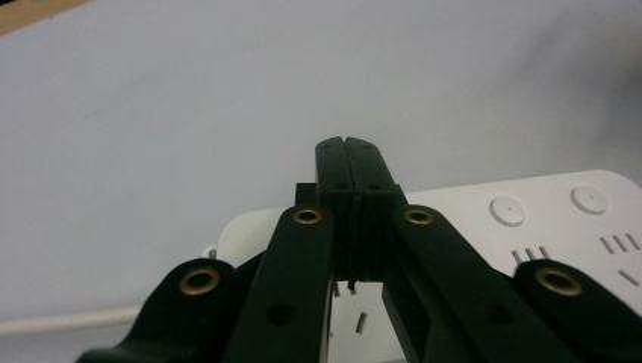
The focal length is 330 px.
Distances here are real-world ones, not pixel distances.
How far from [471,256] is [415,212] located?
18 mm

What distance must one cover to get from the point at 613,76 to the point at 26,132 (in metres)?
0.433

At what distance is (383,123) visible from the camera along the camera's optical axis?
0.739 ft

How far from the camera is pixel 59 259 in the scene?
165 millimetres

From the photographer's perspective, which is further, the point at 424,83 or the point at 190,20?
the point at 190,20

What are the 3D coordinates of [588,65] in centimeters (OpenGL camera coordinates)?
(21.9, 9.6, -26.8)

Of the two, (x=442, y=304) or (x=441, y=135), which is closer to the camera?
(x=442, y=304)

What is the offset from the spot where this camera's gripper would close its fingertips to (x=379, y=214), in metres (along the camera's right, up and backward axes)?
(0.005, -0.006, 0.027)

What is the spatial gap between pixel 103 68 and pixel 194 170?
0.436 ft

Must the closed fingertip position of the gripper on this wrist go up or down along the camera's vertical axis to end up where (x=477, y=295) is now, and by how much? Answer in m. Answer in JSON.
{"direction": "down", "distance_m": 0.017}

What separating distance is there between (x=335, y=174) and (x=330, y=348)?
6.6cm

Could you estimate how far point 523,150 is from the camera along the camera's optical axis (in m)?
0.214

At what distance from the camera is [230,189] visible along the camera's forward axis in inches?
7.56

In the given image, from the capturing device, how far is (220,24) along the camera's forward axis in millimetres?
290

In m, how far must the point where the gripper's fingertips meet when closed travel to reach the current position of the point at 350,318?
0.051

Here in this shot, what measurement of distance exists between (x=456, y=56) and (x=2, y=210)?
12.80 inches

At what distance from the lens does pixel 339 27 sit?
292mm

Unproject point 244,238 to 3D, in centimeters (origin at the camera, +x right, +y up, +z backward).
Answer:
(-3.3, -2.4, -14.0)

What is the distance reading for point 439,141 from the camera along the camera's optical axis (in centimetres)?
21.7

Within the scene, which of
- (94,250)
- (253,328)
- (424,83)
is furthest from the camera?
(424,83)

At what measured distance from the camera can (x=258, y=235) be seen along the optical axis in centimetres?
14.1

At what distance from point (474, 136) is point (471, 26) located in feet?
0.462

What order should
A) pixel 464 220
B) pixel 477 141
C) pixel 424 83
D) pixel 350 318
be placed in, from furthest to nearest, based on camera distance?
pixel 424 83
pixel 477 141
pixel 464 220
pixel 350 318

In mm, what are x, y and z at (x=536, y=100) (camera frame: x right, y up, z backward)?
(160, 61, -243)

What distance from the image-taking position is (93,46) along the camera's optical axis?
26.9 centimetres

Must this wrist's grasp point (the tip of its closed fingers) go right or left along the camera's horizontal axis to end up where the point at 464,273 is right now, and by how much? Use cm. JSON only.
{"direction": "right", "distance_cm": 1.6}
